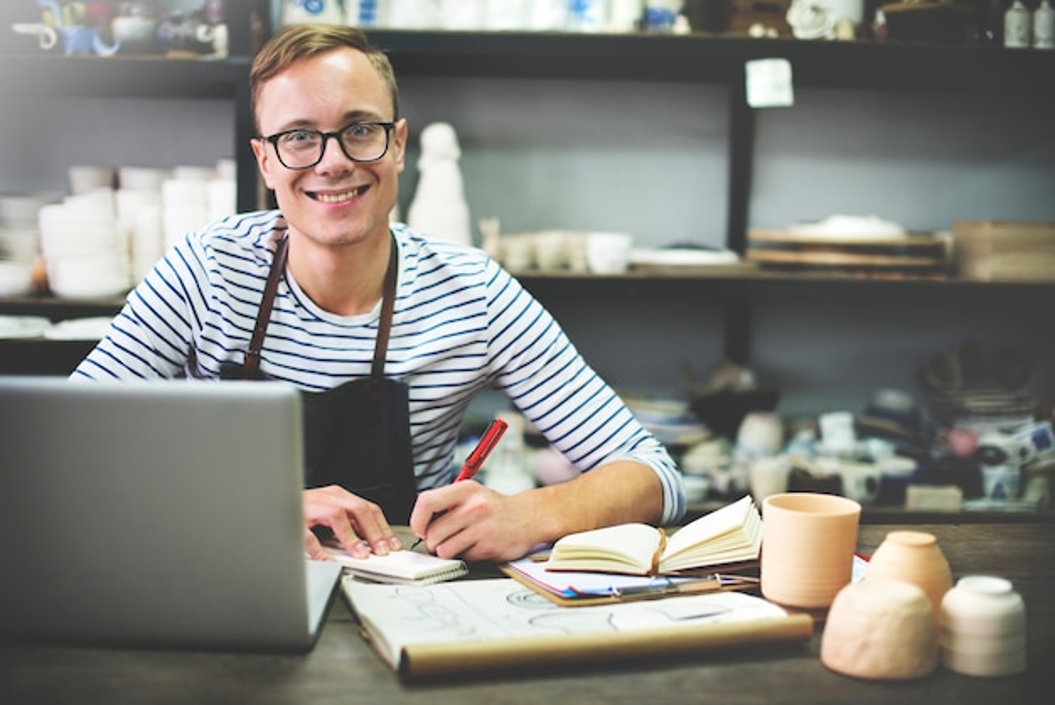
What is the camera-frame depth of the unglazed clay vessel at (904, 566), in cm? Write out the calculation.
Opposite edges: (878, 546), (952, 583)
Real size parallel to the image plane ~ 7.7 cm
Size in pixels = sqrt((952 - 878)**2 + (583 - 546)**2) = 83 px
Focal length ~ 1120 px
Depth = focal length * real size / size in pixels = 1120 * 7.7 / 83 = 103.9 cm
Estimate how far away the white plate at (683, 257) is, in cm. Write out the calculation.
Opposite edges: (628, 257), (739, 258)
Real size parallel to the image plane ~ 25.3 cm
Size in pixels = sqrt((739 - 628)**2 + (258 - 257)**2) = 111 px
Depth = focal length * real size / size in pixels = 1120 * 25.3 / 111 = 255.3 cm
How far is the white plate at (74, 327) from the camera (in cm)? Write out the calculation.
Opposite edges: (48, 328), (108, 328)
Real size parallel to the image plane ~ 12.7 cm
Size in pixels = 108 - 48 = 60 px
Depth = focal length * real size / size in pixels = 1120 * 12.7 / 60 = 237.1 cm
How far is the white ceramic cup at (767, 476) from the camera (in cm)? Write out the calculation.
Opposite edges: (760, 458), (760, 505)
Real size parallel to the image plane ~ 10.6 cm
Size in pixels = 505 - 458 = 47 px
Depth = focal length * real size / size in pixels = 1120 * 10.6 / 47 = 252.6 cm
